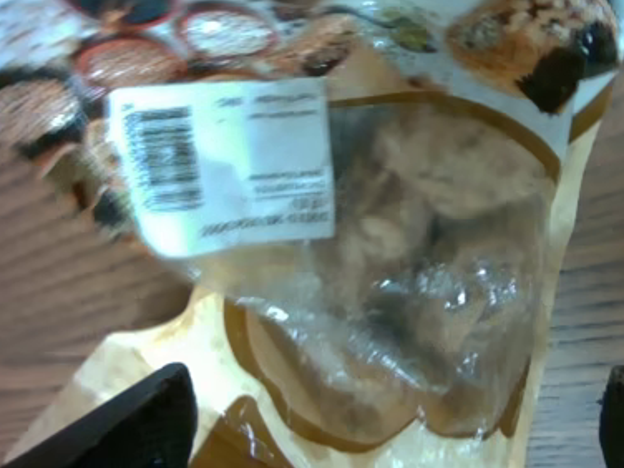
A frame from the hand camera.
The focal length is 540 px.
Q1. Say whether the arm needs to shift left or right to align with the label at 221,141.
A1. left

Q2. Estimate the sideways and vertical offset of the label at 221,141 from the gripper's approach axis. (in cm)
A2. left 4.0, up 3.1

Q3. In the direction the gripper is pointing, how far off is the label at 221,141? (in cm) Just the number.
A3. 4.6

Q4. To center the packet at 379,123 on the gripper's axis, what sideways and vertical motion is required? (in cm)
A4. left 0.4, up 3.2

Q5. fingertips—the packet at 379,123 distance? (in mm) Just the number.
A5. 67

